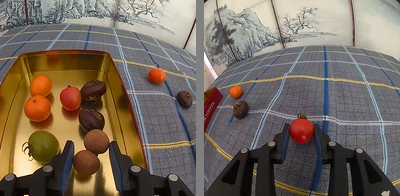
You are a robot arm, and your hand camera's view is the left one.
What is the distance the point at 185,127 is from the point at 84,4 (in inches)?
27.21

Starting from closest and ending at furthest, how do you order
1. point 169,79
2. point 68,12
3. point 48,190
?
point 48,190, point 169,79, point 68,12

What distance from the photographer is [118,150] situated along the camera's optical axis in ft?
0.32

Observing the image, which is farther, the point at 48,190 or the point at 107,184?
the point at 107,184

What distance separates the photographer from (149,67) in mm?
323

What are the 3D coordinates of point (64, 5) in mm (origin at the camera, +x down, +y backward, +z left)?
(-497, -537, 163)

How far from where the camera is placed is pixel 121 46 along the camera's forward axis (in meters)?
0.39

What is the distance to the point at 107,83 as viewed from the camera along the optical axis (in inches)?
9.54

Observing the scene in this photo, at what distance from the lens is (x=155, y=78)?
0.26m

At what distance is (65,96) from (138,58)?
0.865 ft

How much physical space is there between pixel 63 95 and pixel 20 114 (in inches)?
3.04

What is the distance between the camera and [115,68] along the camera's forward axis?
0.20 m

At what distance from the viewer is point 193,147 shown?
0.566 ft

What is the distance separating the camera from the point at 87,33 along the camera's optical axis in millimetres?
447

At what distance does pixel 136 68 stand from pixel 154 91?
8.7 centimetres

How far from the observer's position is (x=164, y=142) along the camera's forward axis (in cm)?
17.8

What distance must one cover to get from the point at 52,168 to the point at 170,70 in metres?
0.39

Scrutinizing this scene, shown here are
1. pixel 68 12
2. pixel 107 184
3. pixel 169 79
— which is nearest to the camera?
pixel 107 184

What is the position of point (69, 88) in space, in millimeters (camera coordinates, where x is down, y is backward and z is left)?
(-14, -184, 41)

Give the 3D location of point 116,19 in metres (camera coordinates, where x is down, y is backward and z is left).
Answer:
(-0.443, -0.627, -0.108)

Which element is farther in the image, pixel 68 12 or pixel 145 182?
pixel 68 12

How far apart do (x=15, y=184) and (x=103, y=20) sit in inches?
29.82

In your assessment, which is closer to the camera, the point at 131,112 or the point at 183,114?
the point at 131,112
